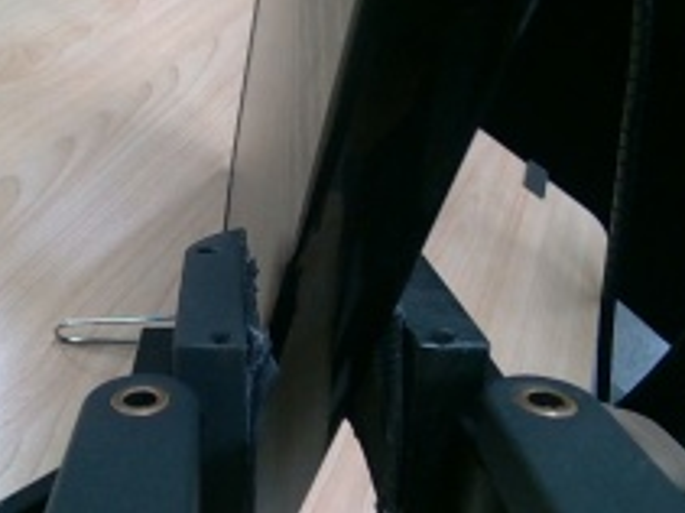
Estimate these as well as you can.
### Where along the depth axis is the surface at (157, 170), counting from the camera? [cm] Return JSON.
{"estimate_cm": 39.8}

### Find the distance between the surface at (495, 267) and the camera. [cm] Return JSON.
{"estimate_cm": 52.6}

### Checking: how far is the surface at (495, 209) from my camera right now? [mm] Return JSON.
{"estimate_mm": 577}

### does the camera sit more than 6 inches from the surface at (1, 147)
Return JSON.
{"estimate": true}

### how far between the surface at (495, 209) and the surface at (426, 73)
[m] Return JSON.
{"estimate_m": 0.519}

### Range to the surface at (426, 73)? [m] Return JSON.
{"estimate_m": 0.070}

